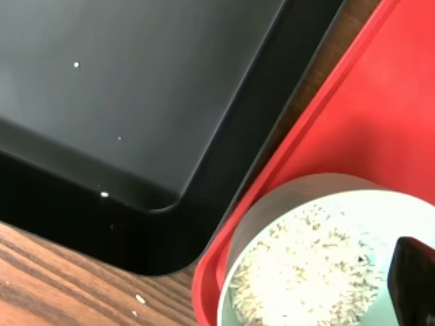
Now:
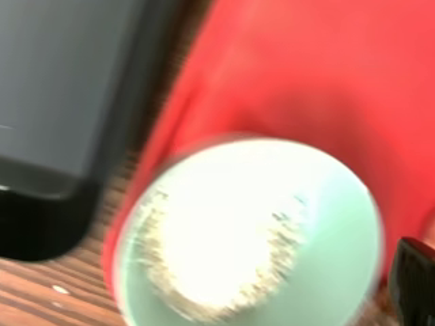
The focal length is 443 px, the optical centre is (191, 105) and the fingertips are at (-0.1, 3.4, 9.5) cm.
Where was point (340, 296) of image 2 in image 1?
out of view
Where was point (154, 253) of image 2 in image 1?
[244, 280]
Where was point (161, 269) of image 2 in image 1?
[248, 297]
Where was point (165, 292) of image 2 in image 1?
[248, 320]
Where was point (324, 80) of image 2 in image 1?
[433, 132]
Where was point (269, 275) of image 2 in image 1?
[347, 317]
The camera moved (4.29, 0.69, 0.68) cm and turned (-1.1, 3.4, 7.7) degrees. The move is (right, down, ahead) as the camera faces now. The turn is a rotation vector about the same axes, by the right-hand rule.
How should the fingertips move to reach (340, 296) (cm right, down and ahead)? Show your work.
Same point in image 1: out of view, so can't triangulate
Depth: about 22.1 cm
Right of the camera: about 7.5 cm
Down from the camera: about 9.7 cm
Offset = (right, down, depth) - fingertips = (7.5, 9.7, 22.1) - (-0.1, 3.4, 9.5) = (7.6, 6.3, 12.6) cm
Is that point where the fingertips would close? no
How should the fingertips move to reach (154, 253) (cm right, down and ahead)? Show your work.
Same point in image 1: (244, 280)
Lens distortion: small
Without the rotation = (244, 280) rotated by (1.1, -3.4, -7.7) degrees = (239, 262)
Shift in x = 239 - 154 = 85 px
Pixels from centre = 239 - 191 = 48 px
Depth = (focal length * move right - pixels from centre * move ahead) / shift = (443 * 4.29 - 48 * 0.68) / 85 = (1900.47 - 32.64) / 85 = 1867.83 / 85 = 22.0 cm
Right of the camera = (x - centre x) * depth / focal length = (154 - 191) * 22.0 / 443 = -1.8 cm
Down from the camera = (y - centre y) * depth / focal length = (253 - 105) * 22.0 / 443 = 7.3 cm
Offset = (right, down, depth) - fingertips = (-1.8, 7.3, 22.0) - (-0.1, 3.4, 9.5) = (-1.7, 3.9, 12.5) cm
Is that point where the fingertips would close? no
